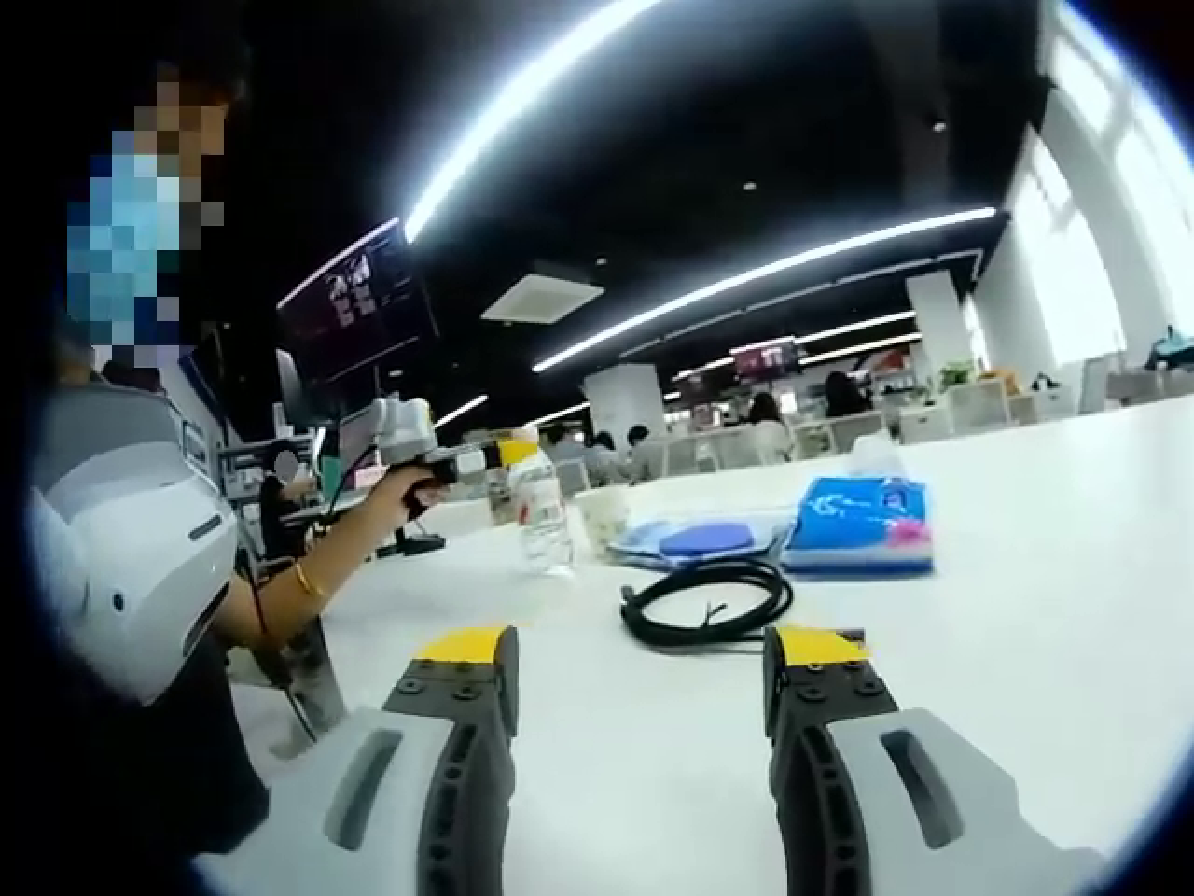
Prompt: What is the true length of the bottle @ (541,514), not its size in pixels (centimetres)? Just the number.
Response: 13.5

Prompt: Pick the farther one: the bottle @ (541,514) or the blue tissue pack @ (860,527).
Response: bottle

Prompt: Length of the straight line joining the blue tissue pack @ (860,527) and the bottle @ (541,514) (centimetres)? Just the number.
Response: 32.9

